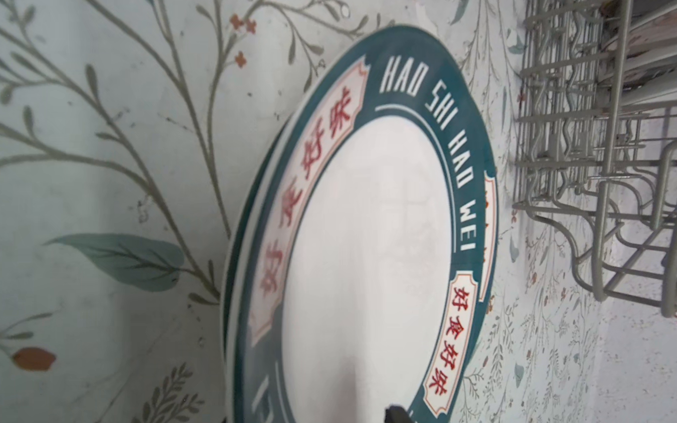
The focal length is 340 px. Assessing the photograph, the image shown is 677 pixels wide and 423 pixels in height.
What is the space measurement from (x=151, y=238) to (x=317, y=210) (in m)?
0.06

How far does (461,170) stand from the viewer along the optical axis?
0.593 feet

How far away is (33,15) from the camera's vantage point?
7.7 cm

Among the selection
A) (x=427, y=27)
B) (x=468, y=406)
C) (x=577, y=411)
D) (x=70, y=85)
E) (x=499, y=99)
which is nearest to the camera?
(x=70, y=85)

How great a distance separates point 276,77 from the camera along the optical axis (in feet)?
0.40

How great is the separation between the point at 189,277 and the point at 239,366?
0.05 metres

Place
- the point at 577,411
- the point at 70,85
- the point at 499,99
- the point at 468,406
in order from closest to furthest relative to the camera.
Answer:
the point at 70,85 → the point at 499,99 → the point at 468,406 → the point at 577,411

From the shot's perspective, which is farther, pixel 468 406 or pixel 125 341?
pixel 468 406

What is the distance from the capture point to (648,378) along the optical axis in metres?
0.58

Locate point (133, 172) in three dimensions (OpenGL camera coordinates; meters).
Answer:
(-0.058, 0.010, -0.093)

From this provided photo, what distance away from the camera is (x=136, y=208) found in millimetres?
94

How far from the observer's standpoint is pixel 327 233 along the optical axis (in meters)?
0.13

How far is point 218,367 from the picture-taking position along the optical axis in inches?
4.54

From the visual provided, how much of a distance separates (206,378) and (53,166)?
0.08 meters

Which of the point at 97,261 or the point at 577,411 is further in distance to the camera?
the point at 577,411

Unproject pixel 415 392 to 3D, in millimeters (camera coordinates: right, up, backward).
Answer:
(40, -89, -174)

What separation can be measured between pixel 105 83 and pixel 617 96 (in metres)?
0.25

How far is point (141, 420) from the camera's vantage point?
99mm

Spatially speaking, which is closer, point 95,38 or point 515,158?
point 95,38

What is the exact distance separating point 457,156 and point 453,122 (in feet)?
0.06

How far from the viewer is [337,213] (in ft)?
0.43

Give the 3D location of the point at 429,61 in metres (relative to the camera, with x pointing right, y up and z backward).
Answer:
(0.035, 0.054, -0.137)

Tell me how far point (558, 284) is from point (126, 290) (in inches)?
16.83
